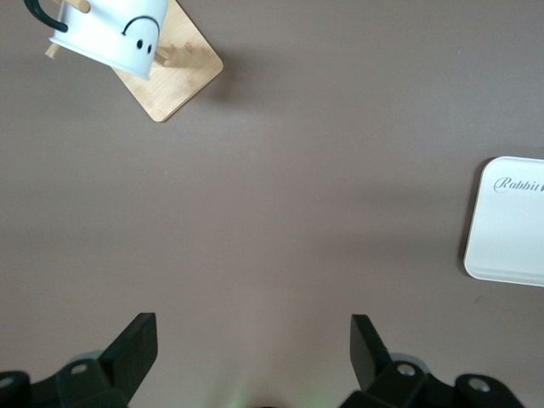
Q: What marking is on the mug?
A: The mug has a simple black face with two eyes and a curved mouth.
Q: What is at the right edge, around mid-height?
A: It is a flat white object with rounded corners and dark script lettering, partly cut off by the edge.
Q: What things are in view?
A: A white mug on a wooden stand, a white rounded object with lettering, and black gripper fingers are on or above a plain greyish surface.
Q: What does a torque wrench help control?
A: How tightly a fastener is turned
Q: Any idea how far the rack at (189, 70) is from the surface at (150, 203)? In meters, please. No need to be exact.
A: 0.25 metres or so.
